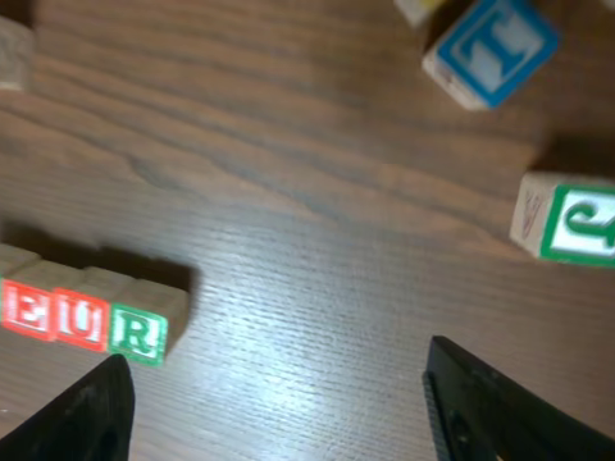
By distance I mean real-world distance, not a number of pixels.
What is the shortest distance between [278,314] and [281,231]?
0.151 feet

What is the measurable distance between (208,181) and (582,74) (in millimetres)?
168

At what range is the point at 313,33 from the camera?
18.3 centimetres

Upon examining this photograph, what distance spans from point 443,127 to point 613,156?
0.070 meters

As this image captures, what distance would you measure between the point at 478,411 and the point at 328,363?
0.523 feet

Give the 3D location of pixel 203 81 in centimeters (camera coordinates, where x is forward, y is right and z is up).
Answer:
(19.2, -5.0, 7.1)

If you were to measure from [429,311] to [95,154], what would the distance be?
0.189 metres

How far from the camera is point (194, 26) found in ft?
0.610

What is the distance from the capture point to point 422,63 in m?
0.182

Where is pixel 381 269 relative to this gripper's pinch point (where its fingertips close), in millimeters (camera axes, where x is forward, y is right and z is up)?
(114, 45, 15)

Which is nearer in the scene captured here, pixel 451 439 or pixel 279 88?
pixel 451 439

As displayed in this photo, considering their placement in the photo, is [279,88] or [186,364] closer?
[279,88]

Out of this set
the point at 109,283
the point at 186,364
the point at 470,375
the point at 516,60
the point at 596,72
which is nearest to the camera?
the point at 470,375

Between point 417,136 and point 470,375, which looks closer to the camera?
point 470,375

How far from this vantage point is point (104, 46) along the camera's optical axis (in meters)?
0.191

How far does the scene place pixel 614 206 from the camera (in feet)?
0.533

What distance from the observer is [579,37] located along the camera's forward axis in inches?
6.91

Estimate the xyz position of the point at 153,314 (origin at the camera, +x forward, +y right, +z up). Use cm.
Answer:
(19.4, -7.5, -4.0)

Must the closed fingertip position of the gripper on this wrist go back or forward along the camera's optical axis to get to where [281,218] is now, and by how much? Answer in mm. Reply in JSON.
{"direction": "forward", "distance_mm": 112}

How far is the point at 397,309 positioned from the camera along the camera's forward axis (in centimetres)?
21.4

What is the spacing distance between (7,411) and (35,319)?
11.5 centimetres

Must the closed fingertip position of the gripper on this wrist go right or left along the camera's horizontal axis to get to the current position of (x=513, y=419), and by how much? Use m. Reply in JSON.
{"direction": "right", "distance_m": 0.040}

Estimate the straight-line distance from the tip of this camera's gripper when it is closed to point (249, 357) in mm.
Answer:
143

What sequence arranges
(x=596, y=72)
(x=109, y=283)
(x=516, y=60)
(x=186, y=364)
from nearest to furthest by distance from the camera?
1. (x=516, y=60)
2. (x=596, y=72)
3. (x=109, y=283)
4. (x=186, y=364)

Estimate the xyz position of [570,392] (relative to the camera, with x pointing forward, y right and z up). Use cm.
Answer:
(21.7, 12.8, -8.0)

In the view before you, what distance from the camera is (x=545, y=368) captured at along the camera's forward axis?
21.4 centimetres

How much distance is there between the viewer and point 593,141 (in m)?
0.185
